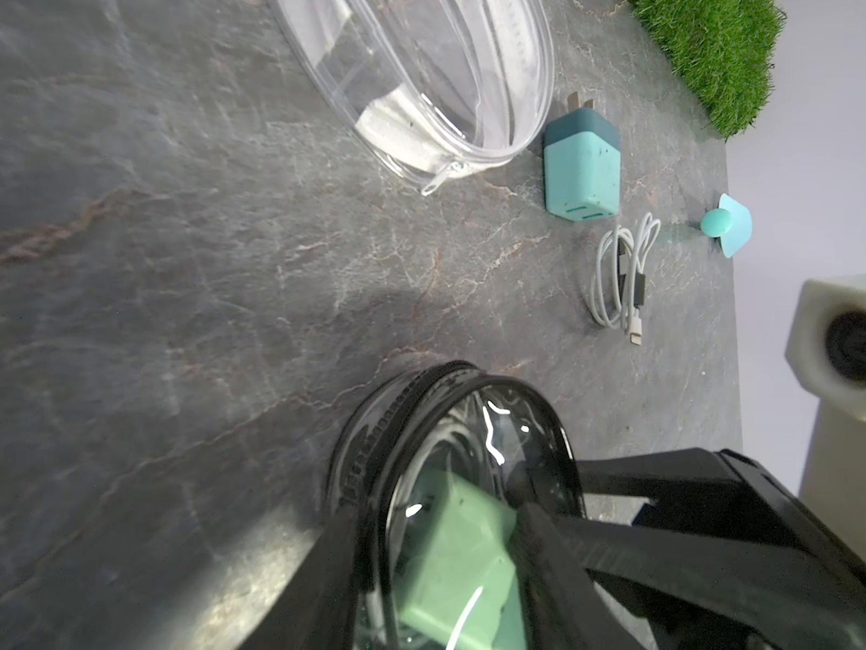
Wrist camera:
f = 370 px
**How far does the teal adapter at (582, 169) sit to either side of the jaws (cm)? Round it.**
7 right

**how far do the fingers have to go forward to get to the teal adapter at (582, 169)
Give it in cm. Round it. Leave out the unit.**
13

